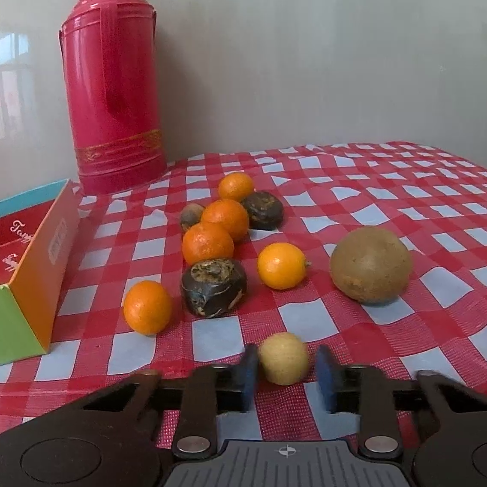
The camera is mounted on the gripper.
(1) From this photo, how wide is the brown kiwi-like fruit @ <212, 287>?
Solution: around 42 mm
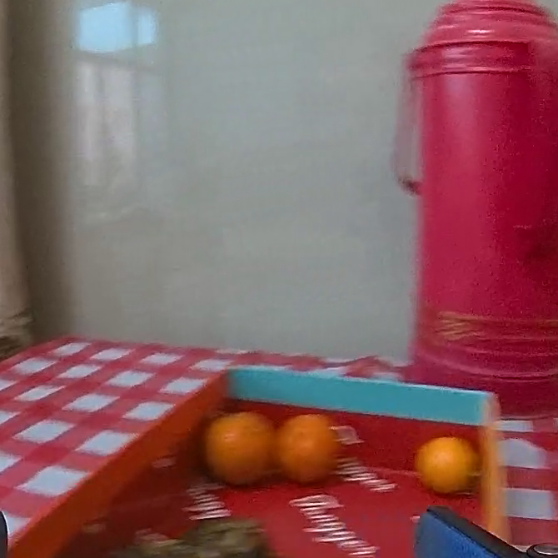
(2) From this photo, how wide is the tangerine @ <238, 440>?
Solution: around 39 mm
